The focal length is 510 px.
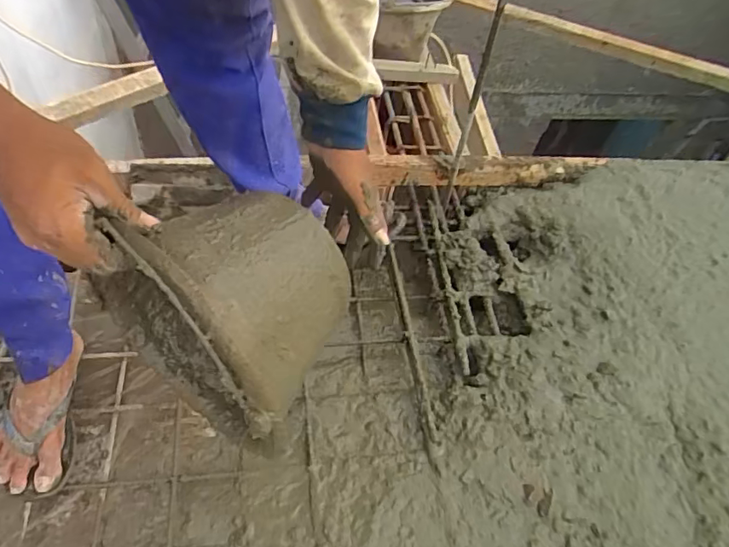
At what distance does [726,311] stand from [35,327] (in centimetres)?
105.3

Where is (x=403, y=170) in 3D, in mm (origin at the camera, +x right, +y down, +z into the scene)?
(73, -202, 1022)

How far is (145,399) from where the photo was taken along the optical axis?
2.570ft

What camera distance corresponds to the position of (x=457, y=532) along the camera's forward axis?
676 mm

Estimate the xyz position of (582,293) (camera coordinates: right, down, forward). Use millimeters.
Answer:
(367, 34, 914)

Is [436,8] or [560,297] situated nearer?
[560,297]

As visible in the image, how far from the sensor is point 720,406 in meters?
0.804

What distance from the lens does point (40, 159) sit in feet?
1.079

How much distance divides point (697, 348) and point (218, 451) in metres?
0.772

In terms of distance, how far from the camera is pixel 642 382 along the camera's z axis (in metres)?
0.816

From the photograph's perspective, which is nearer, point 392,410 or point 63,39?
point 392,410

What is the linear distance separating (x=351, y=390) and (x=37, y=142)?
0.596m

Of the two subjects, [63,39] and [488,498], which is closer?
[488,498]

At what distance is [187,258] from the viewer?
37.3 centimetres

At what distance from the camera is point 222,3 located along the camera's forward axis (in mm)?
565

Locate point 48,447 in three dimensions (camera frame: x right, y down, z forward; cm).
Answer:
(-43.8, 24.1, 67.0)

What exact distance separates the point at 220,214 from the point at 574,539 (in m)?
0.609

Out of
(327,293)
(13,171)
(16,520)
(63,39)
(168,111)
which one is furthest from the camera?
(168,111)

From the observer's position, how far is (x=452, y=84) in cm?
126.7

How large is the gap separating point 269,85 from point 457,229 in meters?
0.474

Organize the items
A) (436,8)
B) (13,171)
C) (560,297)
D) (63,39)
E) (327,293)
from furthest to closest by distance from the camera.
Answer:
(63,39) → (436,8) → (560,297) → (327,293) → (13,171)

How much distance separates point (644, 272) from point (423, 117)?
0.586 metres

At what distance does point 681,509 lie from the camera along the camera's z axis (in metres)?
0.723
